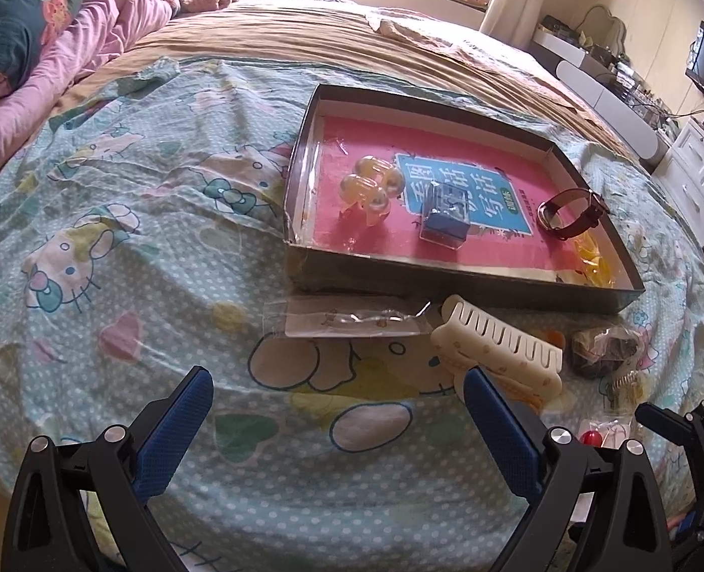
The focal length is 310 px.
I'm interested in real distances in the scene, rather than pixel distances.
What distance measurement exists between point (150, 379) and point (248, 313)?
6.4cm

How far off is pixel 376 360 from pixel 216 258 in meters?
0.112

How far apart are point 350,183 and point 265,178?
0.239 ft

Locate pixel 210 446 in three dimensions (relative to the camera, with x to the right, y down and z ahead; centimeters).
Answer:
(-6.4, 7.4, 11.8)

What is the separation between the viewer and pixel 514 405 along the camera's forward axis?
8.4 cm

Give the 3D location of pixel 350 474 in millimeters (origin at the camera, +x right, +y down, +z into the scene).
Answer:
(0, 87, 124)

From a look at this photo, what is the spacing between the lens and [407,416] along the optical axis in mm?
137

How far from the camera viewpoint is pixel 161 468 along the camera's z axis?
2.45 inches

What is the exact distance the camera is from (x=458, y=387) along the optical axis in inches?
5.99

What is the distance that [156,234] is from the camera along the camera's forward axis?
17.3cm

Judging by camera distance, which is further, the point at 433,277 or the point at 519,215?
the point at 519,215

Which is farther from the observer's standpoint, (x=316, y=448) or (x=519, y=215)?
(x=519, y=215)

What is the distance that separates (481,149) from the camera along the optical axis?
311mm

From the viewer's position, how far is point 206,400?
0.099 meters

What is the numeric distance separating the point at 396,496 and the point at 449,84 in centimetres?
59.1

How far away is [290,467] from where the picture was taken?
121 mm

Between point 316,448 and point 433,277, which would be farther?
point 433,277

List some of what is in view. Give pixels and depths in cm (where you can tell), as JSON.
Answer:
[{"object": "small blue case", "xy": [444, 214], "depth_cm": 19.4}, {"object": "brown watch", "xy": [568, 212]}, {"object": "teal cartoon-print sheet", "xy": [135, 247], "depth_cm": 16.3}, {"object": "flat clear packet", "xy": [347, 318]}, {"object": "shallow dark box", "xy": [456, 279], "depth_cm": 15.8}, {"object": "tan blanket", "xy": [337, 40], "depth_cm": 51.9}]
